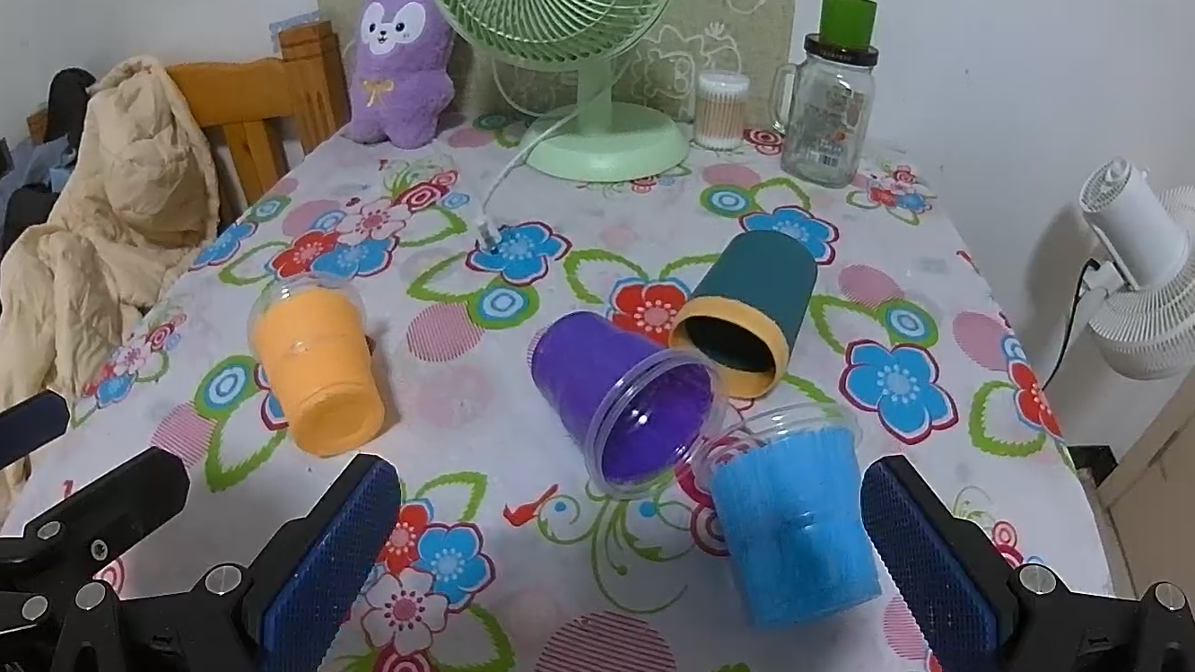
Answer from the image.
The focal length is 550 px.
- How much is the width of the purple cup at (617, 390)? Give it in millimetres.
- I'd say 64 mm.
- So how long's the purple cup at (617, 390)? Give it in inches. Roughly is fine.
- Estimated 4 in.
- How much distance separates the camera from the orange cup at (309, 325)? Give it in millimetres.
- Roughly 255 mm.
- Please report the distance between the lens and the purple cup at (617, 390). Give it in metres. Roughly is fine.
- Maybe 0.22 m.
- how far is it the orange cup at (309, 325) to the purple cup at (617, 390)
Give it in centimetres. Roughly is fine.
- About 17 cm apart.
